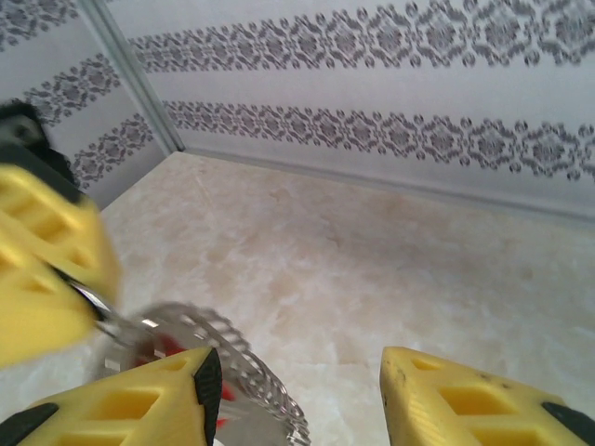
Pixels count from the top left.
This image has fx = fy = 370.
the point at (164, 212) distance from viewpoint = 0.67 m
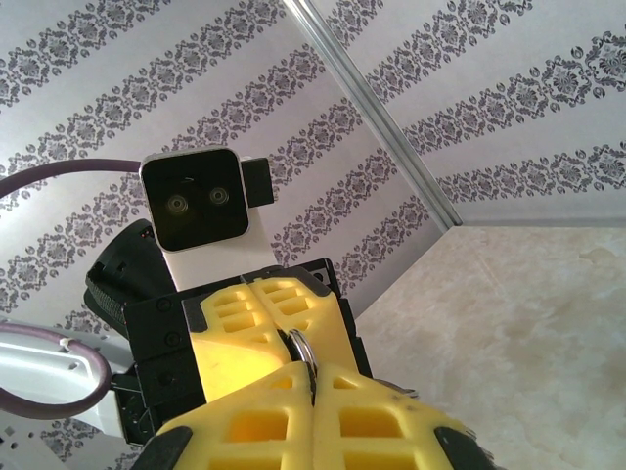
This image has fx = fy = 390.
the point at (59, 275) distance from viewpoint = 0.69 m
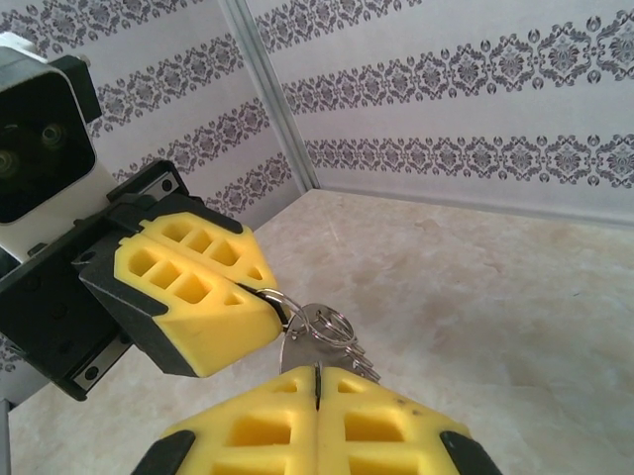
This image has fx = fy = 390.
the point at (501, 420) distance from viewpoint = 0.34 m
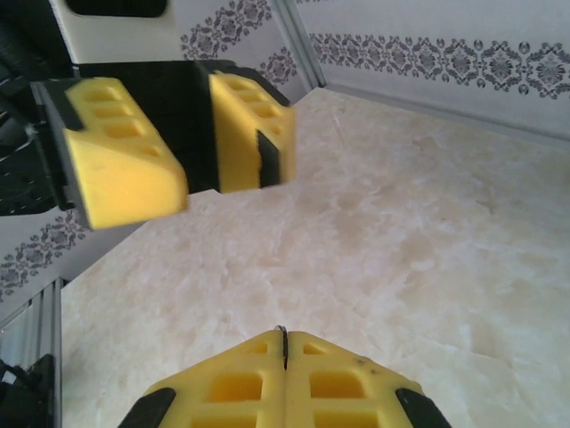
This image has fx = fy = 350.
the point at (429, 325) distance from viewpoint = 0.35 m
